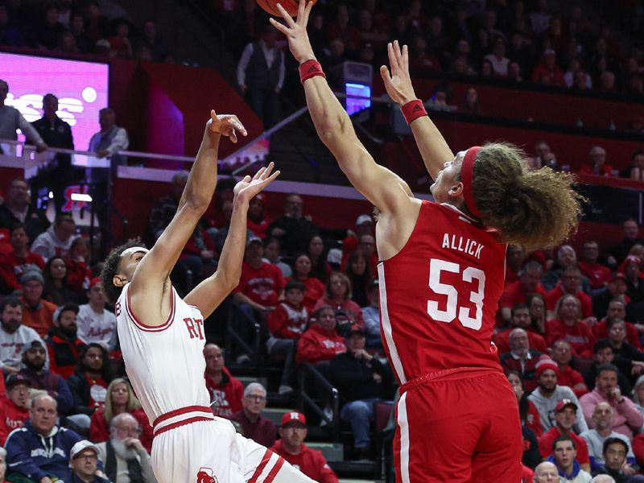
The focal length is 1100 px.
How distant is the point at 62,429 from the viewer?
1004 centimetres

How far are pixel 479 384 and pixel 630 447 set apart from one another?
8579mm

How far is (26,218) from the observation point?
46.2ft

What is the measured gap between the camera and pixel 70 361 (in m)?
11.6

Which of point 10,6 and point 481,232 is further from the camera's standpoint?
point 10,6

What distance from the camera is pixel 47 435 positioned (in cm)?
985

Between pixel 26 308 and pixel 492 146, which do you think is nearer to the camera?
pixel 492 146

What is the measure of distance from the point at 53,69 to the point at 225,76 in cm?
386

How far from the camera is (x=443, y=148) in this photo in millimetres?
5609

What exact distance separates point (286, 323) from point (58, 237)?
3.12 meters

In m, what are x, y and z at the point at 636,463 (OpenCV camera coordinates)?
(3.52, 2.48, 12.27)

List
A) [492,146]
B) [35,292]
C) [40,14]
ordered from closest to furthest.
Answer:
[492,146], [35,292], [40,14]

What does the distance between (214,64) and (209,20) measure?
2.70 feet

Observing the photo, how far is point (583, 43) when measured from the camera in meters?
23.6

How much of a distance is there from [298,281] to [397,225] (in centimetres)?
899

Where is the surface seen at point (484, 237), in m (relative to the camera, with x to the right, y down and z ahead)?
(0.71, -0.02, 4.82)

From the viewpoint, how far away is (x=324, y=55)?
1880 cm

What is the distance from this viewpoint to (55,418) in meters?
9.89

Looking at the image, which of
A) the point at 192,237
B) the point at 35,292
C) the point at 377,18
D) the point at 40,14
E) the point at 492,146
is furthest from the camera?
the point at 377,18

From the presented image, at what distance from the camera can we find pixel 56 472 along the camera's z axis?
975cm

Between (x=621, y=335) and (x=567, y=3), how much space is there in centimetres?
1352

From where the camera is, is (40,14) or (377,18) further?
(377,18)

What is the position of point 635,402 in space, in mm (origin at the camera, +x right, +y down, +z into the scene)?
(3831, 1972, 13398)
